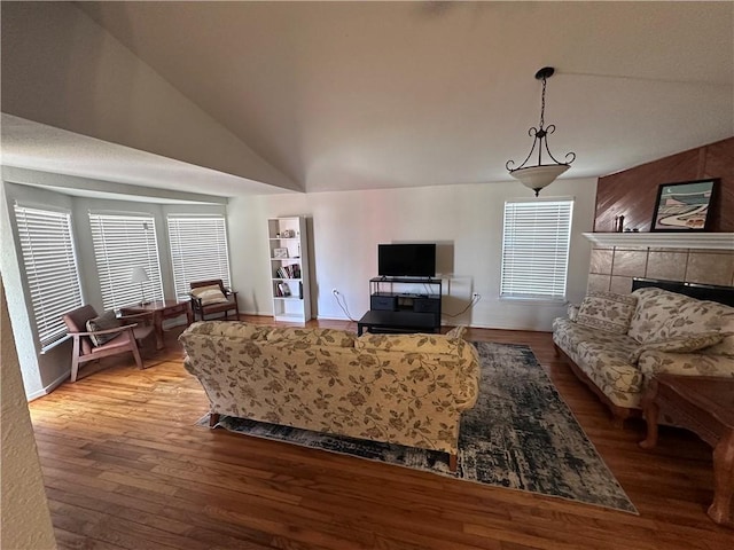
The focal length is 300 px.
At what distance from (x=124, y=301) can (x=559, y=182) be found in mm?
6646

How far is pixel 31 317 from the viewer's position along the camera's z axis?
3086 millimetres

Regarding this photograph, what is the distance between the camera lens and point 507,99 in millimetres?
2516

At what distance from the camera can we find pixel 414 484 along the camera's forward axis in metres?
1.94

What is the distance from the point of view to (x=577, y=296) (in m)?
4.41

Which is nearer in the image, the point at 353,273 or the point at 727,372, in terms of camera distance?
the point at 727,372

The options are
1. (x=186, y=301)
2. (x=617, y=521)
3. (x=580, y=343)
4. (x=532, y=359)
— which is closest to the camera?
(x=617, y=521)

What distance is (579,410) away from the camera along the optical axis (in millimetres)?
2645

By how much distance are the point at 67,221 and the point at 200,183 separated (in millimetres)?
1738

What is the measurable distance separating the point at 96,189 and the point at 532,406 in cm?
503

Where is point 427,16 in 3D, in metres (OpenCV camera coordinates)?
(0.37, -1.57, 1.82)

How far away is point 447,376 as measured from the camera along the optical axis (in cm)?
179

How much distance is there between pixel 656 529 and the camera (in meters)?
1.63

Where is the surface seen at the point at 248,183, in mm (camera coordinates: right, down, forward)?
(-1511, -1161, 3805)

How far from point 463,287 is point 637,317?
7.06 feet

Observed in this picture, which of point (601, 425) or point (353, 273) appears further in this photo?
point (353, 273)

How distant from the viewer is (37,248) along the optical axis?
10.6ft

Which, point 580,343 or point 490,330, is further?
point 490,330

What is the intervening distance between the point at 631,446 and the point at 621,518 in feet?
2.49

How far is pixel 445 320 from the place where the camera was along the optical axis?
195 inches

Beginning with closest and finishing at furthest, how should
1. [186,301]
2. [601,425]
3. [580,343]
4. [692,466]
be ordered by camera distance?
[692,466]
[601,425]
[580,343]
[186,301]

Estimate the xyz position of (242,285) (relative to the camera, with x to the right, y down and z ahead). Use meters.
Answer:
(-2.46, 0.22, 5.90)

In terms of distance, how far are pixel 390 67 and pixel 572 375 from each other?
11.5 ft
